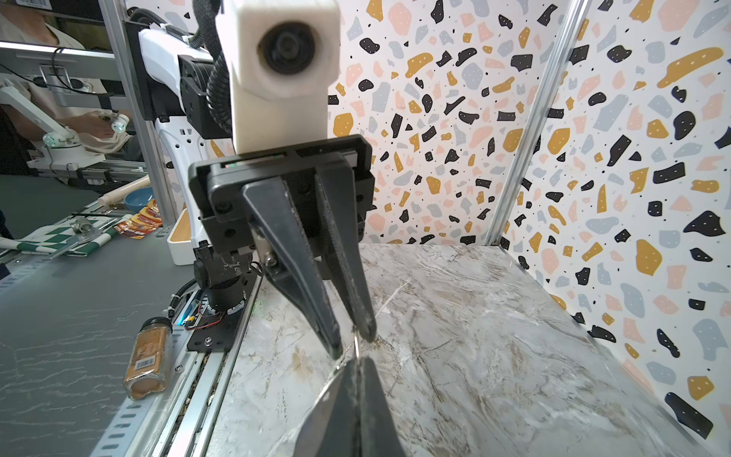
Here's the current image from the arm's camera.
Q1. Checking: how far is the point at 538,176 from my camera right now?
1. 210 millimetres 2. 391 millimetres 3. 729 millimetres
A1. 3

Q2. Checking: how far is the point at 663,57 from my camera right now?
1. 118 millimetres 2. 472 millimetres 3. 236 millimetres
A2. 2

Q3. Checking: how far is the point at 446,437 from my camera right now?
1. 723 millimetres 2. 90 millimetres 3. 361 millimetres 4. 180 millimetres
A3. 3

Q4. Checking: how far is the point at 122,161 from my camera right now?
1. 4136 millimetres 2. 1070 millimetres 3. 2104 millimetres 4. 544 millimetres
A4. 2

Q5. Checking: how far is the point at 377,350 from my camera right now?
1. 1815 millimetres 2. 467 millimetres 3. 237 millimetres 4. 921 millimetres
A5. 2

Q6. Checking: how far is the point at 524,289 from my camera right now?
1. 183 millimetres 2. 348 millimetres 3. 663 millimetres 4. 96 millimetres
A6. 3

